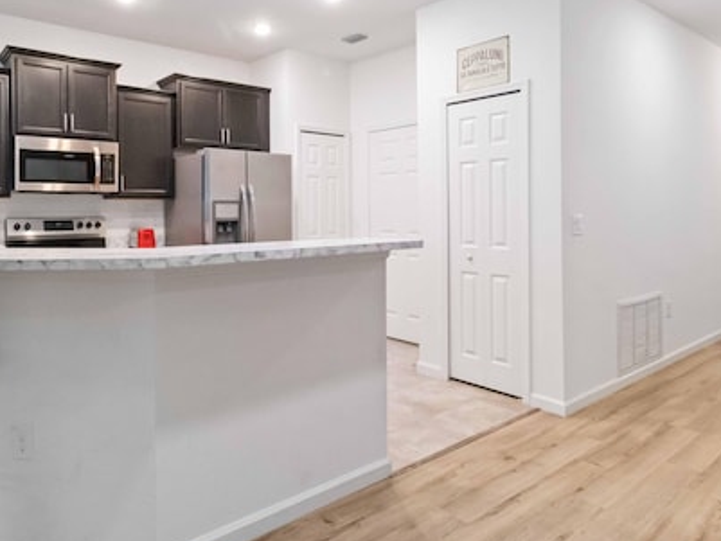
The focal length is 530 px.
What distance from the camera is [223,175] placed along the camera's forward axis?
14.4 ft

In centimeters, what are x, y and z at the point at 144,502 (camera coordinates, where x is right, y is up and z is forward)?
(-74, -78, 180)

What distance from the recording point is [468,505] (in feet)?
7.98

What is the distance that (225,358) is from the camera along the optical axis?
1.96 metres

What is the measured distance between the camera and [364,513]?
7.60 feet

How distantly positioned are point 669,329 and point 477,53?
2740mm

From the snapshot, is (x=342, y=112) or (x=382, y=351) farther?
(x=342, y=112)

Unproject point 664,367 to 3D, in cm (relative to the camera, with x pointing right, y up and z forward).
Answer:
(235, -74, 457)

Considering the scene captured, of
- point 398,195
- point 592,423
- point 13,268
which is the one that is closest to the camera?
point 13,268

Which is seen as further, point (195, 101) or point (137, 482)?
point (195, 101)

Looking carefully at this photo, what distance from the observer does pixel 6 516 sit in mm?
1815

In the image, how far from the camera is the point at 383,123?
5303mm

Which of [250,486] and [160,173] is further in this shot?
[160,173]

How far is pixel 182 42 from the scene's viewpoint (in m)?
4.59

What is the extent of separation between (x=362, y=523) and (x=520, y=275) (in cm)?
201

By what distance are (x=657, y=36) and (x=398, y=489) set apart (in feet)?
13.1

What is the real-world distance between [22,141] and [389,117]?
10.7 ft

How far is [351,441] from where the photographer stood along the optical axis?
246 centimetres

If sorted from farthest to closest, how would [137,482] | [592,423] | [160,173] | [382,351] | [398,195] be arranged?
[398,195]
[160,173]
[592,423]
[382,351]
[137,482]

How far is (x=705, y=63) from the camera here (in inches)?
201

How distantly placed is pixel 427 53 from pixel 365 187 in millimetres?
1742

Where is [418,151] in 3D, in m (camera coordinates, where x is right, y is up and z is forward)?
(0.47, 1.02, 4.57)

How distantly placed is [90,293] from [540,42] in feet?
10.0
